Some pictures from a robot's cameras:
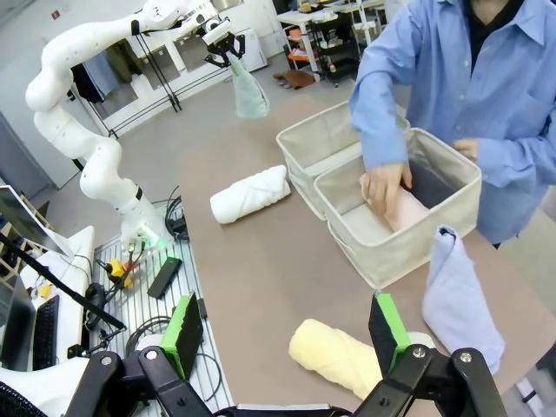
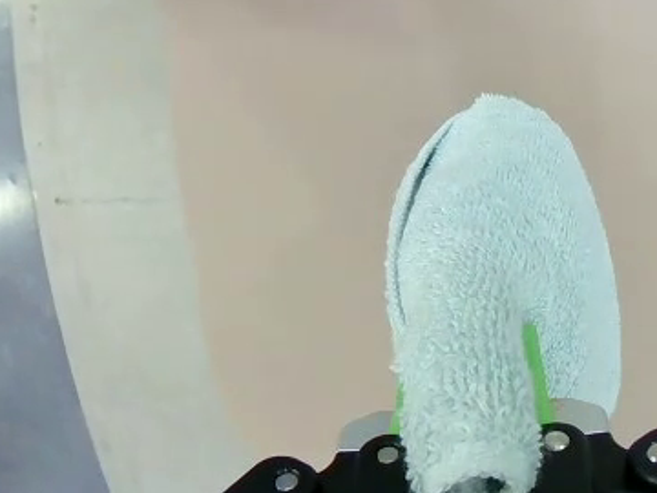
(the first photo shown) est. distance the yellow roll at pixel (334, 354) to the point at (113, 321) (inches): 24.3
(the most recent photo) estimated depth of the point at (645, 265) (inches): 15.8
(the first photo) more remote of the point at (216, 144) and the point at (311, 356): point at (216, 144)
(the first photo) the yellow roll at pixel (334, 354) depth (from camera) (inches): 17.8
